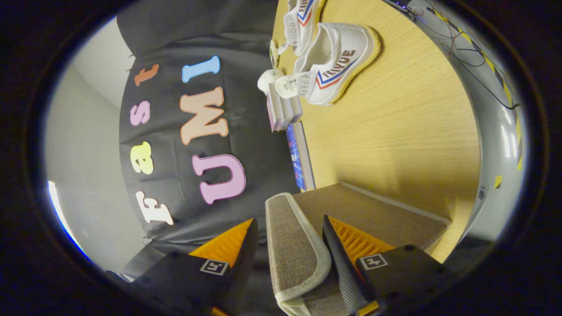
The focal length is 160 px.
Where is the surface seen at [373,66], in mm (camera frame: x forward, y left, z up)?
(174, -131, 151)

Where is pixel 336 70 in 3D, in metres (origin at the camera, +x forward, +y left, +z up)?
(0.175, -0.070, 0.129)

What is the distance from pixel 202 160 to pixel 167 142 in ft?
1.02

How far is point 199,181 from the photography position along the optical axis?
943 millimetres

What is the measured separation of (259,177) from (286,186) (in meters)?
0.17

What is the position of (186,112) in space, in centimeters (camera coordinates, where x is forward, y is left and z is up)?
(91.3, 62.3, 33.4)

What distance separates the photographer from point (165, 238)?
0.91 metres

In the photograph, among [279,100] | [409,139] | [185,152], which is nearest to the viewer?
[409,139]

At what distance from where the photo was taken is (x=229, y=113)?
0.94 metres

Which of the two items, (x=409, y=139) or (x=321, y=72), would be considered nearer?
(x=409, y=139)

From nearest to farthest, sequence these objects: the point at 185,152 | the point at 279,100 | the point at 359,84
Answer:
the point at 359,84, the point at 279,100, the point at 185,152

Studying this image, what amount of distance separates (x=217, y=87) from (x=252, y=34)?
1.839ft

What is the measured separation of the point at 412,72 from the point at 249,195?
0.99 m

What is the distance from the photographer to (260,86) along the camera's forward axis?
0.65 m

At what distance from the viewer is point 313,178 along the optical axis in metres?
0.57

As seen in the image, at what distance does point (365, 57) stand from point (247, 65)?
39.94 inches

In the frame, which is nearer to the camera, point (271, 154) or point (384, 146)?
point (384, 146)

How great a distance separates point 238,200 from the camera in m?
0.97

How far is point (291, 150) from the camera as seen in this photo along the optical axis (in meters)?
0.70

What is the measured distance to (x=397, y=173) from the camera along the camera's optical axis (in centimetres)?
18.9

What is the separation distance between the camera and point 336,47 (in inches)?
5.04

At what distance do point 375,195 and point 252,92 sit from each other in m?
0.95

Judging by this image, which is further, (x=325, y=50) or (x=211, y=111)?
(x=211, y=111)
